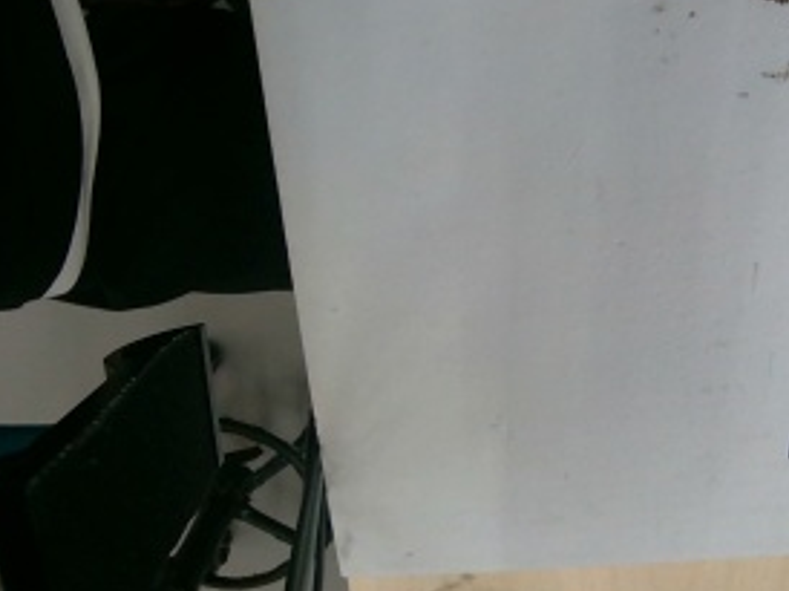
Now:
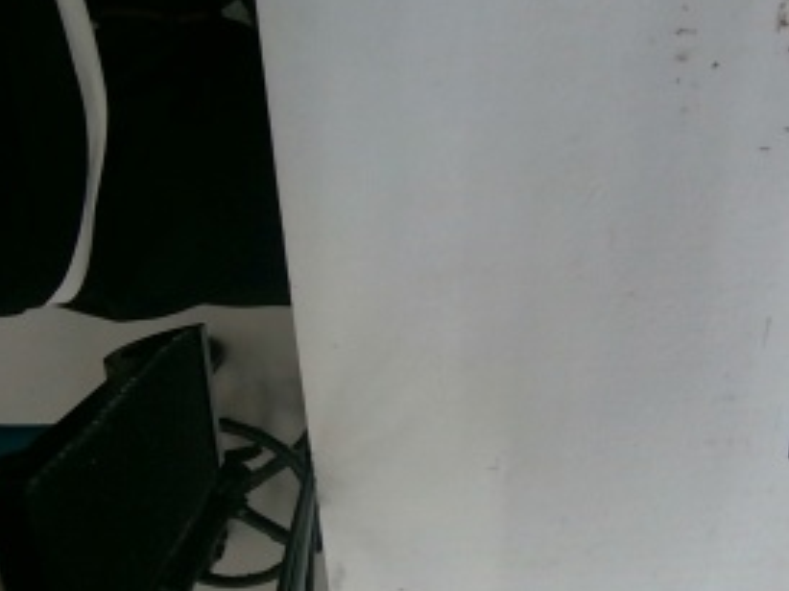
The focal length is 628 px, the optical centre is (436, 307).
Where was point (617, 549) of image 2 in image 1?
[620, 502]
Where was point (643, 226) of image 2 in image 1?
[630, 176]
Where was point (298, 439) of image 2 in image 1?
[299, 434]
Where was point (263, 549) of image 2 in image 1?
[268, 549]
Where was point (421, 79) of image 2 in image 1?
[409, 39]
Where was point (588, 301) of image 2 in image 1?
[580, 253]
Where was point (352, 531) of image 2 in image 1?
[359, 497]
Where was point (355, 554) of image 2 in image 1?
[363, 521]
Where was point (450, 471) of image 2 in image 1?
[453, 431]
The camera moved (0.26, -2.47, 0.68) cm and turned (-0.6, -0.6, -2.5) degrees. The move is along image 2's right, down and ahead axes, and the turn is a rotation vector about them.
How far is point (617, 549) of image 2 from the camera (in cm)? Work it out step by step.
In image 1: (620, 502)
Lens distortion: small
With the camera's turn undone = (620, 502) rotated by (0.6, 0.6, 2.5) degrees = (618, 503)
Shift in y = 503 − 549 = -46 px
Pixels from centre = 503 − 307 = 196 px
Depth = (focal length × move down − pixels from centre × move ahead) / shift = (628 × (-2.47) − 196 × 0.68) / (-46) = (-1551.16 − 133.28) / (-46) = -1684.44 / (-46) = 36.6 cm
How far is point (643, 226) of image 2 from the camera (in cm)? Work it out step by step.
In image 1: (630, 176)
Lens distortion: small
With the camera's turn undone = (630, 176) rotated by (0.6, 0.6, 2.5) degrees = (643, 177)
Shift in y = 177 − 226 = -49 px
Pixels from centre = 177 − 307 = -130 px
Depth = (focal length × move down − pixels from centre × move ahead) / shift = (628 × (-2.47) − (-130) × 0.68) / (-49) = (-1551.16 − (-88.4)) / (-49) = -1462.76 / (-49) = 29.9 cm
